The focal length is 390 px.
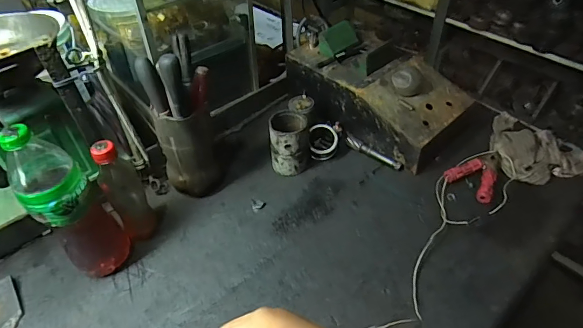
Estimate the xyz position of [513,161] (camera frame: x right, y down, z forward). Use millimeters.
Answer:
(411, -5, 729)

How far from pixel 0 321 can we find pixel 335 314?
47.4 centimetres

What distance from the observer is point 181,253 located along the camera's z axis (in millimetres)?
633

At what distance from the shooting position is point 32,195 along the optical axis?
1.545 ft

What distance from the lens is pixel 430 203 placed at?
68.1cm

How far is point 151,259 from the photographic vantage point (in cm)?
62.9

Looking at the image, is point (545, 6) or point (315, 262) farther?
point (545, 6)

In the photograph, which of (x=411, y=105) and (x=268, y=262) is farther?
(x=411, y=105)

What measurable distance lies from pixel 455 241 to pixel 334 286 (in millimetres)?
207

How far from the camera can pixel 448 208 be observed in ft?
2.222

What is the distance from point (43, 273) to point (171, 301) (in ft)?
0.717

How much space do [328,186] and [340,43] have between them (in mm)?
295

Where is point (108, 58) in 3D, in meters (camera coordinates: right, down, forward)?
(-0.475, -0.272, 1.001)

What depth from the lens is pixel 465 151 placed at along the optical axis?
0.769 metres

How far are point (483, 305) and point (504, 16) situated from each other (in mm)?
1165

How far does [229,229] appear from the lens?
661mm

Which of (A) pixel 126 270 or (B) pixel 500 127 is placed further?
(B) pixel 500 127

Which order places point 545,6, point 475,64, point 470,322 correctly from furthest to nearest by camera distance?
point 475,64, point 545,6, point 470,322

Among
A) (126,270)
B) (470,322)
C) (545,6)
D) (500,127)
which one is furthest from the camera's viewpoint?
(545,6)

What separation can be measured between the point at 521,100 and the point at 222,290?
1406 millimetres

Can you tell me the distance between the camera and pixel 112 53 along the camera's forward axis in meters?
1.011

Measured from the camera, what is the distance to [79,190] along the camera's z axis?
1.629 ft

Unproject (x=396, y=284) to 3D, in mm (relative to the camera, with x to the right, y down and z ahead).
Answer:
(155, 177, 591)
